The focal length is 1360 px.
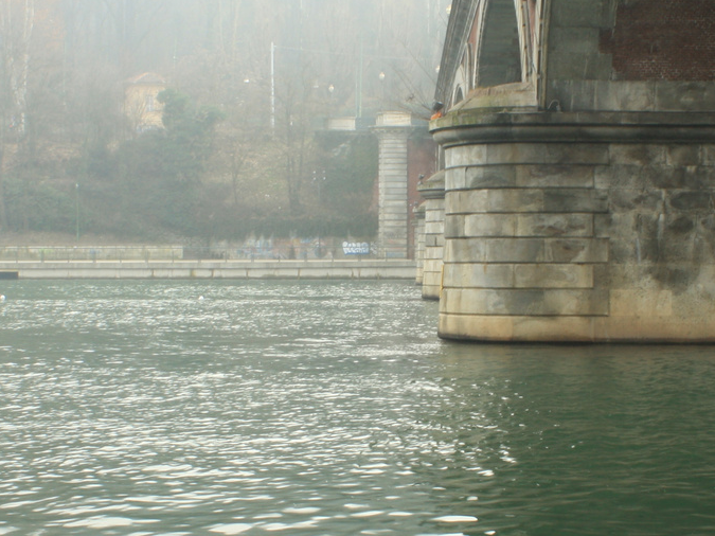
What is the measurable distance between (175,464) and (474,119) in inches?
393

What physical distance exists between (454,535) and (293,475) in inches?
82.5

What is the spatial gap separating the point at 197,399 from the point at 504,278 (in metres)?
6.67

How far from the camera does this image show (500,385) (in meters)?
14.2

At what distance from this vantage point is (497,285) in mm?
18823

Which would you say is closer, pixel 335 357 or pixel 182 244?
pixel 335 357

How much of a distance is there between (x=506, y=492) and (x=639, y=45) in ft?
36.8

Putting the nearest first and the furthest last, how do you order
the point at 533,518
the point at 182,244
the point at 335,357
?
1. the point at 533,518
2. the point at 335,357
3. the point at 182,244

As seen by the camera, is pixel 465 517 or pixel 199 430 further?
pixel 199 430

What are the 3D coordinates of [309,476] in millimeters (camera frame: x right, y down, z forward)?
(-317, 1388, 9071)

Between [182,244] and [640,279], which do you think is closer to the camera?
[640,279]

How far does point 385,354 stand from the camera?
18.4 metres

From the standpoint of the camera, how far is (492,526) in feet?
24.5

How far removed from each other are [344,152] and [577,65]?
2121 inches

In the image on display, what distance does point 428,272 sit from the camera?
37856 millimetres

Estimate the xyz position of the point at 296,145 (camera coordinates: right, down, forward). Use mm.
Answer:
(-3245, -6467, 72154)

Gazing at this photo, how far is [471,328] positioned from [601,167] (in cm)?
286

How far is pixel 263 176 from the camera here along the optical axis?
73536 mm

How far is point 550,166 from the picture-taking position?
18.4 m

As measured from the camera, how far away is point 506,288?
1881 centimetres

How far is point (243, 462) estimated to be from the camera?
9.64 metres

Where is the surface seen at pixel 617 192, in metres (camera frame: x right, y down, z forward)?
(3.52, -1.03, 18.44)

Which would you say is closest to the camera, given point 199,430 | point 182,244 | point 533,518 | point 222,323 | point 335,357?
point 533,518
